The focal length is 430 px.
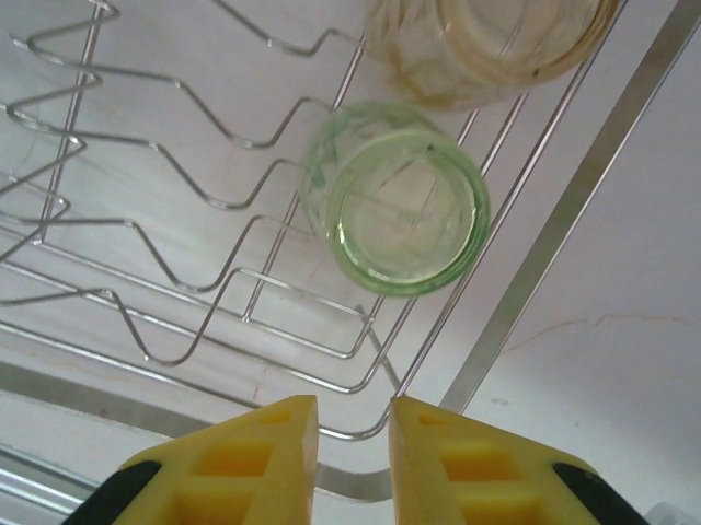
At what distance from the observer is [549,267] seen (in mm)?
260

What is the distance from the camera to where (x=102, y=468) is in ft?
0.952

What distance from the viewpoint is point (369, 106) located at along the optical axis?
0.734 feet

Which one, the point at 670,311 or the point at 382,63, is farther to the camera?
the point at 670,311

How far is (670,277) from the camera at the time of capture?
0.266 meters

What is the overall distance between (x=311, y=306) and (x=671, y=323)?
0.234 metres

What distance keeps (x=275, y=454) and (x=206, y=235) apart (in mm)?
194

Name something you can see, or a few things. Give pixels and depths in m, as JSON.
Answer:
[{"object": "plate dividers", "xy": [182, 173], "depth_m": 0.229}, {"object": "light green cup", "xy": [400, 208], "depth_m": 0.245}, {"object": "pale peach cup", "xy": [482, 44], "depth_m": 0.130}, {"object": "dish rack", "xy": [581, 186], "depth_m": 0.245}]

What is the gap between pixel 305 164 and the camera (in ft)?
0.763

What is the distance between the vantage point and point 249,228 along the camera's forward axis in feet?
0.794

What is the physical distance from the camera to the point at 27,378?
0.265 meters

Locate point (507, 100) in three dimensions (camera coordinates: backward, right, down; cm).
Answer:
(-22.9, 8.5, -8.7)

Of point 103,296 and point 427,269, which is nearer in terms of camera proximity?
point 427,269

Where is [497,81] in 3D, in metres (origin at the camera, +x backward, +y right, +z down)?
(-0.135, 0.047, -0.057)

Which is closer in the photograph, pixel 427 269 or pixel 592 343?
pixel 427 269

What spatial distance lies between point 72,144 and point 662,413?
16.11 inches

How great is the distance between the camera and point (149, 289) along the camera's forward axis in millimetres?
251

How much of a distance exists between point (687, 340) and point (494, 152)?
18.8 cm
